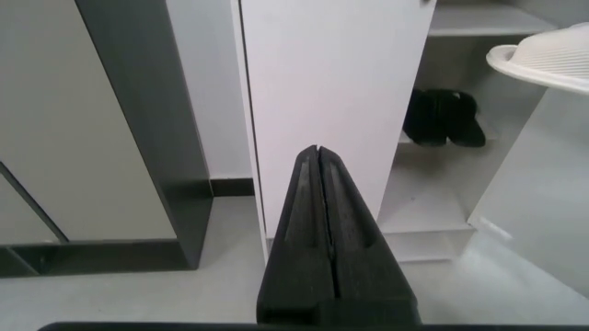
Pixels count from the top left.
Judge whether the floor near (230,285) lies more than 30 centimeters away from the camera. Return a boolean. True
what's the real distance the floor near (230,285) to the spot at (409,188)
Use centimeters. Close to 49.9 centimeters.
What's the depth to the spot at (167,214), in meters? Approximately 0.598 meters.
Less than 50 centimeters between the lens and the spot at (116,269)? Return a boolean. False
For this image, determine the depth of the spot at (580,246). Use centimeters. Its depth is about 51.4 centimeters.
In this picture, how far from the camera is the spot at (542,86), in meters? The depth is 0.474 meters.
